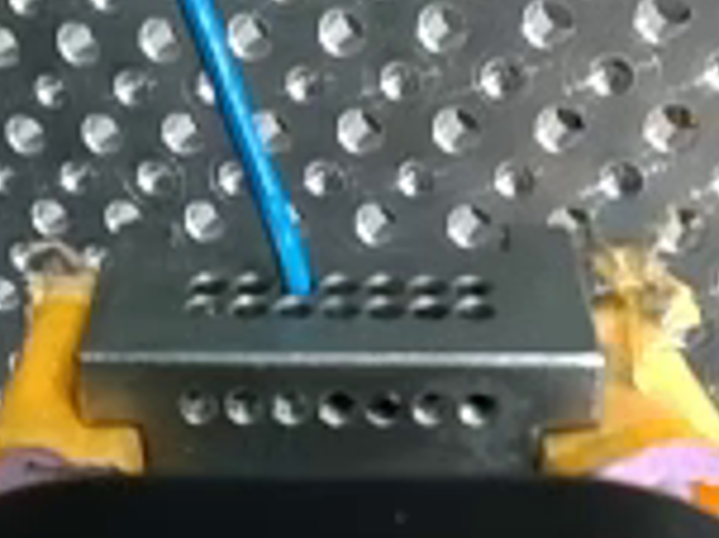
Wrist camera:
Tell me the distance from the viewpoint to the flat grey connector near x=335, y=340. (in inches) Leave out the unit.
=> 4.8
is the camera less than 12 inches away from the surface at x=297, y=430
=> yes
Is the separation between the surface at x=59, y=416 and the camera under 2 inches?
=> no
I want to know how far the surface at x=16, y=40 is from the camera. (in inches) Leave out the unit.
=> 12.4
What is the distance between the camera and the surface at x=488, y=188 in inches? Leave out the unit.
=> 11.3
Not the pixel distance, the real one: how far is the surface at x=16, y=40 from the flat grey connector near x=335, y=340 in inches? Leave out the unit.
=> 8.4
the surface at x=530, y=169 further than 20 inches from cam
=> no
